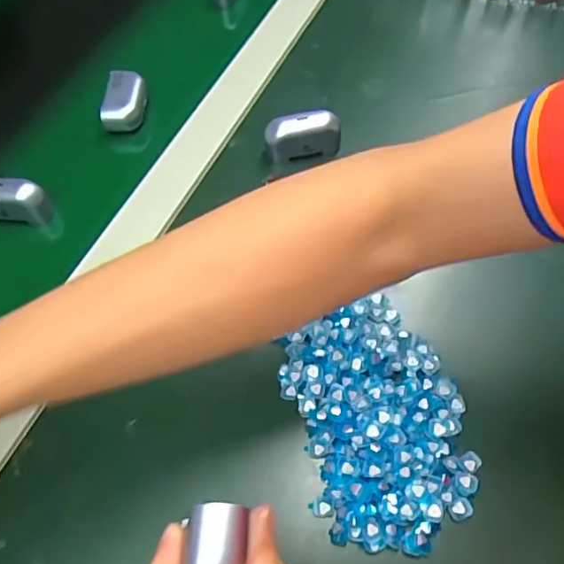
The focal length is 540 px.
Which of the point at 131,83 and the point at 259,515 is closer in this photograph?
the point at 259,515

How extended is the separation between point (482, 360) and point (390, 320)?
3.16 inches

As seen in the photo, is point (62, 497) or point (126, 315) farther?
point (62, 497)

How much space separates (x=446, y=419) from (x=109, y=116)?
357 mm

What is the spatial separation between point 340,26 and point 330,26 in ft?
0.038

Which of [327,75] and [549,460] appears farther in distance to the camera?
[327,75]

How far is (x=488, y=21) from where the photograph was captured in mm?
546

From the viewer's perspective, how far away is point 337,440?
0.310m

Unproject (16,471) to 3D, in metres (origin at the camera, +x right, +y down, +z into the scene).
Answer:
(-0.158, 0.113, 0.317)

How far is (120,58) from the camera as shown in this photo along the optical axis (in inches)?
50.82

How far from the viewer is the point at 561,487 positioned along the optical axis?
34.1 cm

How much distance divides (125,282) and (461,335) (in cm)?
25.7

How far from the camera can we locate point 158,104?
1461mm

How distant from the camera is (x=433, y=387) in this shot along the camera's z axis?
0.326 meters

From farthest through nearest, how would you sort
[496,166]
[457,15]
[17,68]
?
[17,68]
[457,15]
[496,166]

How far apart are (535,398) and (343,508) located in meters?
0.163

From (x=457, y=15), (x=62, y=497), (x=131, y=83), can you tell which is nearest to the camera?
(x=62, y=497)

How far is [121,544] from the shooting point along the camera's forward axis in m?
0.319

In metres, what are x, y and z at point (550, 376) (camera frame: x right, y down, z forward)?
(0.182, 0.064, 0.359)

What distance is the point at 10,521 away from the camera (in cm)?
30.2

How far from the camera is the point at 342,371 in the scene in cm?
33.1

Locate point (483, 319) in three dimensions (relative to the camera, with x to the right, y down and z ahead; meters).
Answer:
(0.143, 0.027, 0.378)

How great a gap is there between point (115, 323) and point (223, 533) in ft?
0.289
